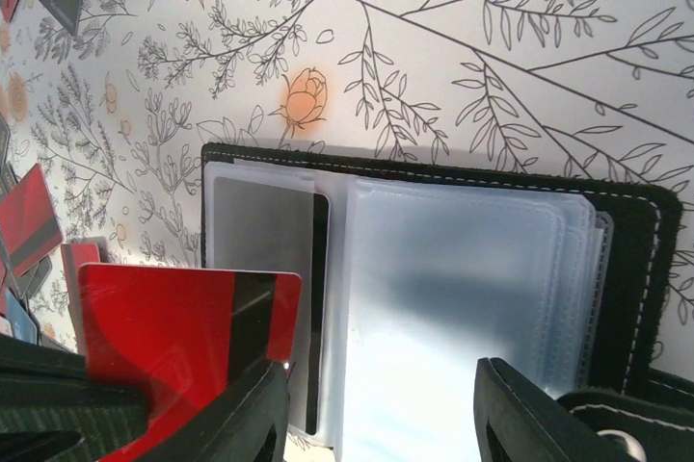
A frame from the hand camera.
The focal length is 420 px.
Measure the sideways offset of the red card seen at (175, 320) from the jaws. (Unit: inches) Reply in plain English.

The lateral move that lines the hand up with the red card seen at (175, 320) is 2.2 in to the left.

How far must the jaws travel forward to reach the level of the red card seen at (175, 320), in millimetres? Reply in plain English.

Moving straight along its axis, the tool tip reaches the level of the red card seen at (175, 320) after 15 mm.

